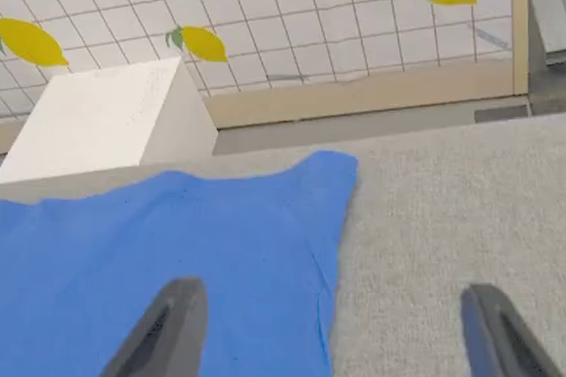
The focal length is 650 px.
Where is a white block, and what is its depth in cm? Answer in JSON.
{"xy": [117, 117], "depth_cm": 87.5}
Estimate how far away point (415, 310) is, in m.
0.306
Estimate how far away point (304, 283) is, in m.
0.332
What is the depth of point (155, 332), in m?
0.095
